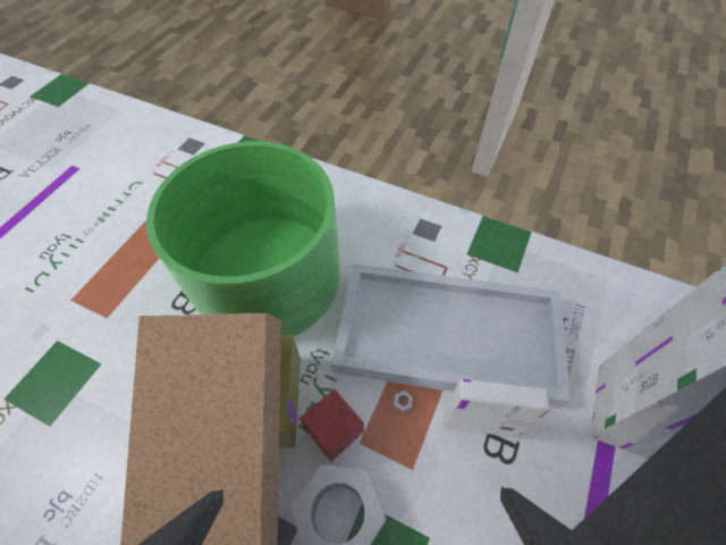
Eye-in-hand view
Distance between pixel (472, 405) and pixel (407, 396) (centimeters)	5.1cm
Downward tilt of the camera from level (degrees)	57°
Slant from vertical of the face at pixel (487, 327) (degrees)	90°
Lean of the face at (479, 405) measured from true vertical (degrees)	2°
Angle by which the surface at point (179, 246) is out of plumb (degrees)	0°
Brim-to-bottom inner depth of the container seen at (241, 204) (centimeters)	6.7cm
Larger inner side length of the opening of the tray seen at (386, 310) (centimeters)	11.9cm
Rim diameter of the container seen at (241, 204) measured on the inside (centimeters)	9.1cm
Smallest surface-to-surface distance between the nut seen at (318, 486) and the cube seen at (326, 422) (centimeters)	0.4cm
